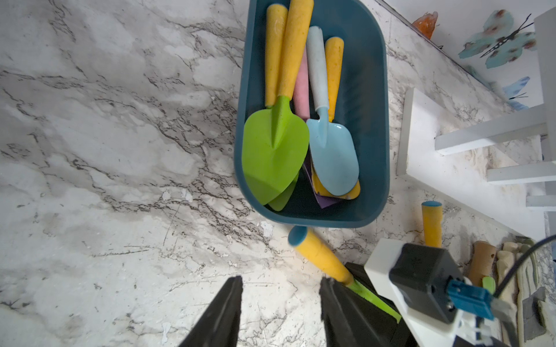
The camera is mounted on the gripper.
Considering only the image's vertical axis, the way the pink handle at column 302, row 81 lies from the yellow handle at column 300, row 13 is down.
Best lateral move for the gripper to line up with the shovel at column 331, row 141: right.
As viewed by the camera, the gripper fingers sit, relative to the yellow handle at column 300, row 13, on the left.
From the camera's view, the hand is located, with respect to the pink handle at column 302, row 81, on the left.
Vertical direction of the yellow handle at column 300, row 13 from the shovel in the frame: up
